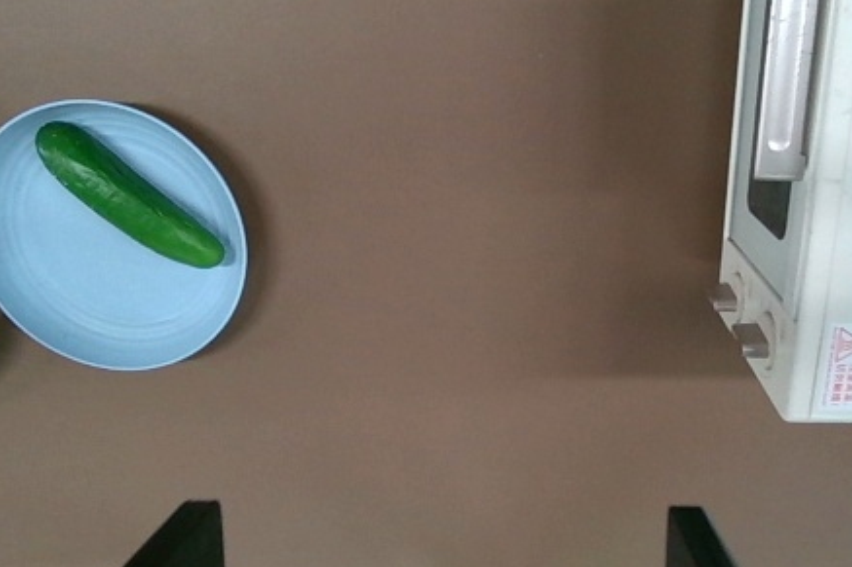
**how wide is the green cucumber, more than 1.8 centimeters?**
yep

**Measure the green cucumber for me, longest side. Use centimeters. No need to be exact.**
roughly 16 centimeters

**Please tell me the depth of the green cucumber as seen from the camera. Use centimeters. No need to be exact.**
roughly 57 centimeters

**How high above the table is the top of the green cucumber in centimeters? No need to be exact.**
roughly 4 centimeters

